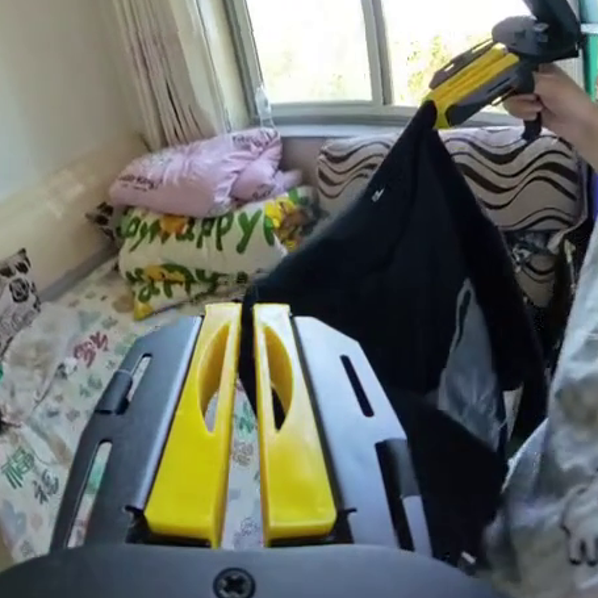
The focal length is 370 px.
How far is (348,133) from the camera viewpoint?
4.902ft

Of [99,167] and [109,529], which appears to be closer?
[109,529]

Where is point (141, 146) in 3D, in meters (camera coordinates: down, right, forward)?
(-0.966, -0.967, 2.059)

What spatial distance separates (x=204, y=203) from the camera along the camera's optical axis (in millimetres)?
1407

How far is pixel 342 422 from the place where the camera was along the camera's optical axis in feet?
0.268

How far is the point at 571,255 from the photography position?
978 mm

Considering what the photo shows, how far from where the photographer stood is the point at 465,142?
3.767 feet

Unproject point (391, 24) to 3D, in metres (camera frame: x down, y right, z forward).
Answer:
(-1.170, 0.437, 1.322)

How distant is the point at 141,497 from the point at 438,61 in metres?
1.772

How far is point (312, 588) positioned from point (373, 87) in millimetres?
1820

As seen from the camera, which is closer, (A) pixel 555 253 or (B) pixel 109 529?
(B) pixel 109 529

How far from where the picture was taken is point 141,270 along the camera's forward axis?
1539 mm

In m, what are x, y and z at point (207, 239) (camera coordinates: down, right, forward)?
(-0.242, -0.372, 1.462)

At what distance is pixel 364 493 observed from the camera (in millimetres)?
67

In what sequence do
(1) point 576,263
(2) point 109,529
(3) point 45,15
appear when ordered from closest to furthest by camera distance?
1. (2) point 109,529
2. (1) point 576,263
3. (3) point 45,15

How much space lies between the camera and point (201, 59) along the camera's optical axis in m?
1.512

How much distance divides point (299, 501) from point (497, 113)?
1.560 m

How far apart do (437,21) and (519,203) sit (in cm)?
84.9

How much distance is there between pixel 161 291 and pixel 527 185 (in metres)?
1.452

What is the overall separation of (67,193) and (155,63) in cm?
84.9

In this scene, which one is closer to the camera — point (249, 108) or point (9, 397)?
point (9, 397)

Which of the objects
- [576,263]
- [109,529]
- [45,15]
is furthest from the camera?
[45,15]

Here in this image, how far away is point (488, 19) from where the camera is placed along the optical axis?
1125 mm
